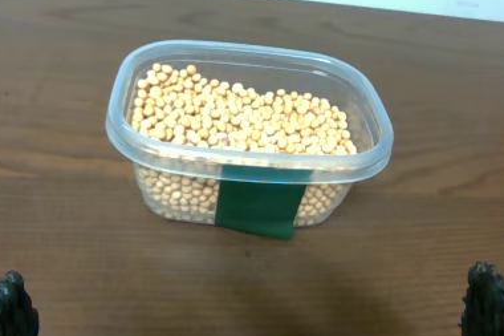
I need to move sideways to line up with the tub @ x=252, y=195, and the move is 5 millimetres right.
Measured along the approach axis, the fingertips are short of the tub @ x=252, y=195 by 136 millimetres.
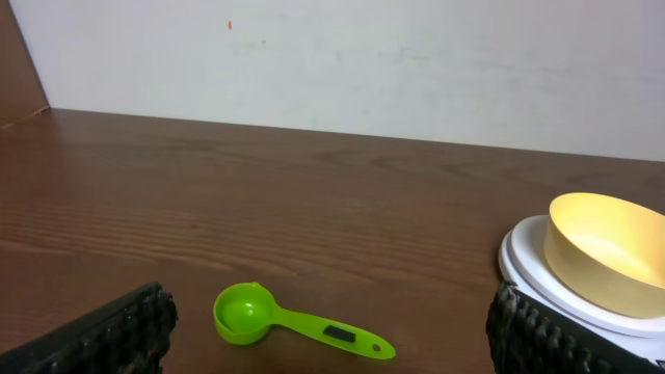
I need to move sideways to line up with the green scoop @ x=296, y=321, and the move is 29 millimetres left.
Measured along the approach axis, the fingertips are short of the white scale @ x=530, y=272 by 160 millimetres.
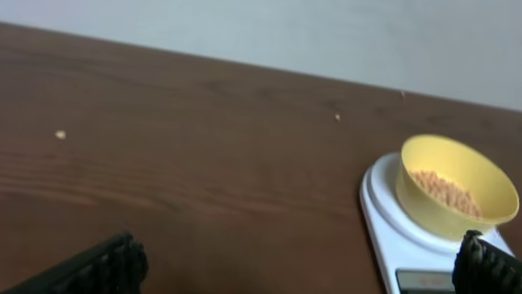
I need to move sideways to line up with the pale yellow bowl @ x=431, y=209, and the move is 114 millimetres right.
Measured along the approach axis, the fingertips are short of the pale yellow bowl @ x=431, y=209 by 169 millimetres.
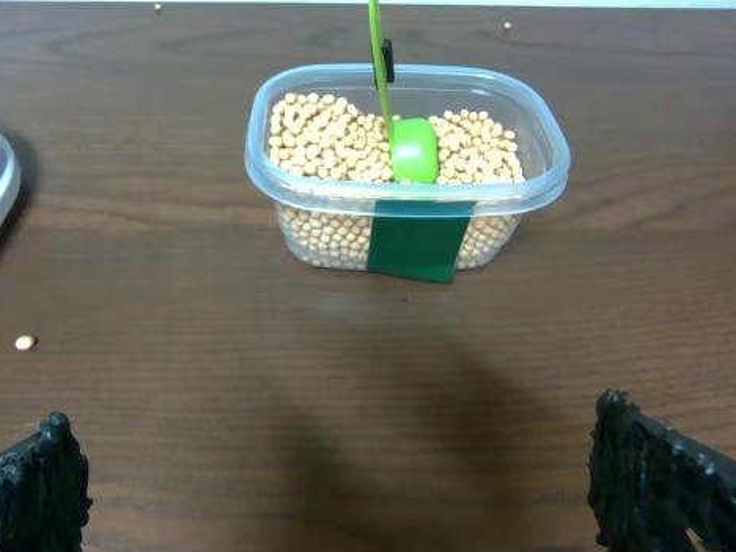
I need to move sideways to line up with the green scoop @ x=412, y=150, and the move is 46 millimetres right.
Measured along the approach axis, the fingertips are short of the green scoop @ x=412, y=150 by 211 millimetres.
